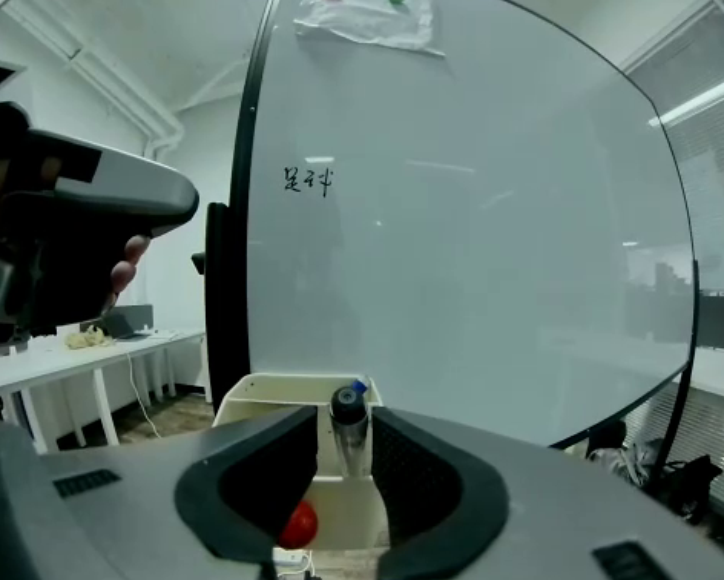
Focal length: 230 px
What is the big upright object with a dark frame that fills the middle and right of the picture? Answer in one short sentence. It is a whiteboard.
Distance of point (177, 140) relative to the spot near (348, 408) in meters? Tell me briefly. Close to 3.130 meters.
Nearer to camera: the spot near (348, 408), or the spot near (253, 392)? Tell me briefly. The spot near (348, 408), it seems.
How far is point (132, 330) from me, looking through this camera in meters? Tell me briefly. Close to 1.522 meters.
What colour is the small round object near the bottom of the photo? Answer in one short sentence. The small round object is red.
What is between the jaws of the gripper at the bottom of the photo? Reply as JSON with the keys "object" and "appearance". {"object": "pen-like cylindrical object", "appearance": "black top with a clear or silvery body"}
